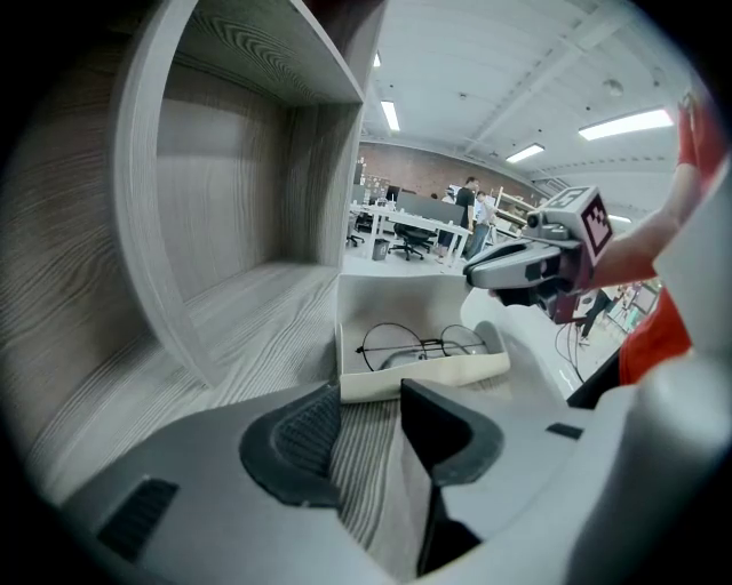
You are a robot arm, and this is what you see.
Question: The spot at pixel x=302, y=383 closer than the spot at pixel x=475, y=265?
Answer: yes

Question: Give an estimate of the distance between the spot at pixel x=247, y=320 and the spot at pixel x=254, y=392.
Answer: 82 mm

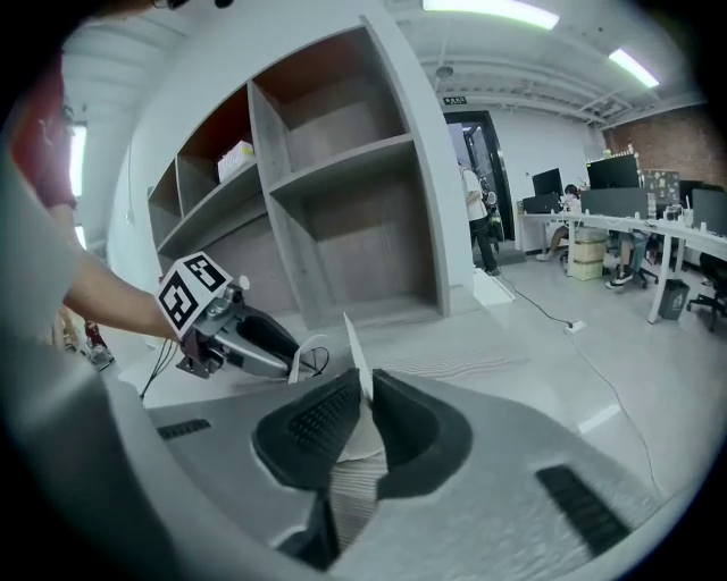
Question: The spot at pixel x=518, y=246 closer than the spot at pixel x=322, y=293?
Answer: no

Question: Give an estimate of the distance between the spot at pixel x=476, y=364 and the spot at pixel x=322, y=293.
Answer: 334 mm

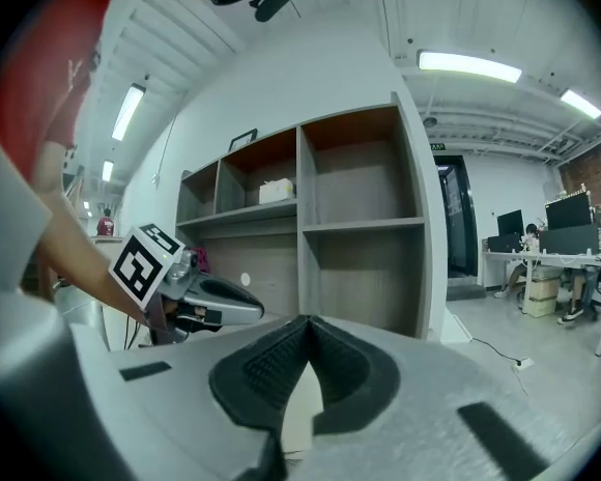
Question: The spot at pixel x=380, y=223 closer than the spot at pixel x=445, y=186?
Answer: yes

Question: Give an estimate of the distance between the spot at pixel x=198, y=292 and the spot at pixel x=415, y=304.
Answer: 408 mm

